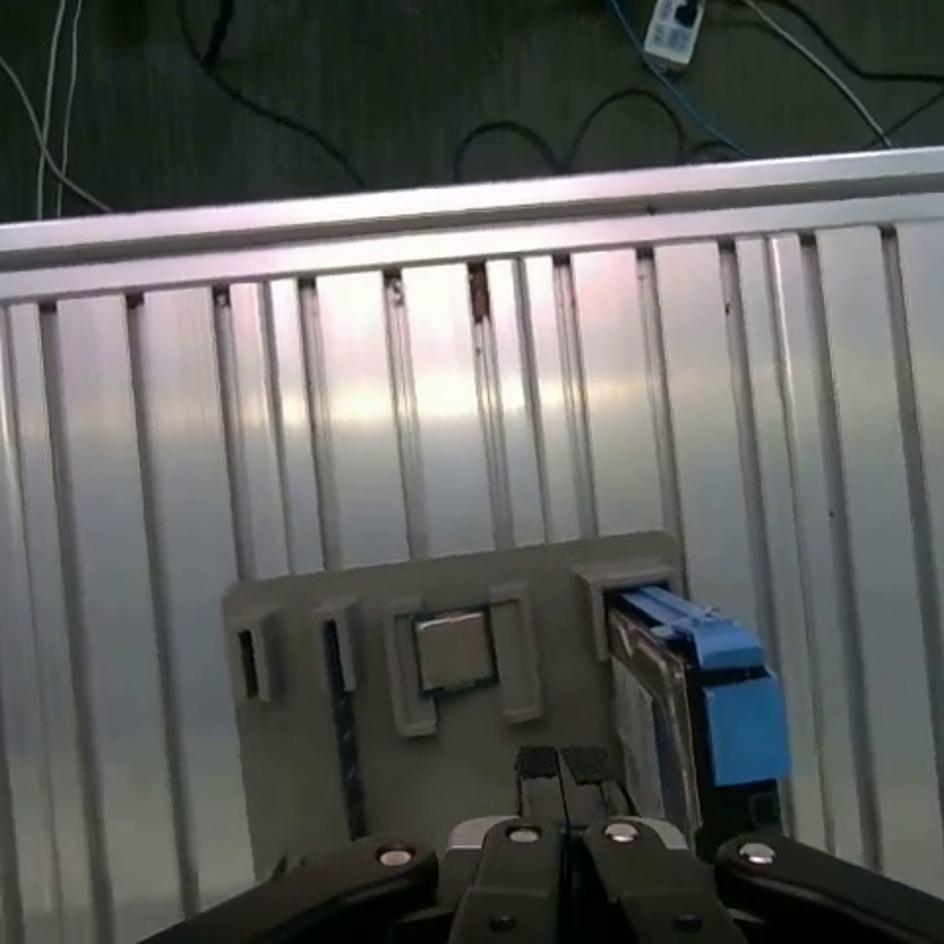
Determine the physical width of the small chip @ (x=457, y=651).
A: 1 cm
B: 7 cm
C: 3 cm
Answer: C
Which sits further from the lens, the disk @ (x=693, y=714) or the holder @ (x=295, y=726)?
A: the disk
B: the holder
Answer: B
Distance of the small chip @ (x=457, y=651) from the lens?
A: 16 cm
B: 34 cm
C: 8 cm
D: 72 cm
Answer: B
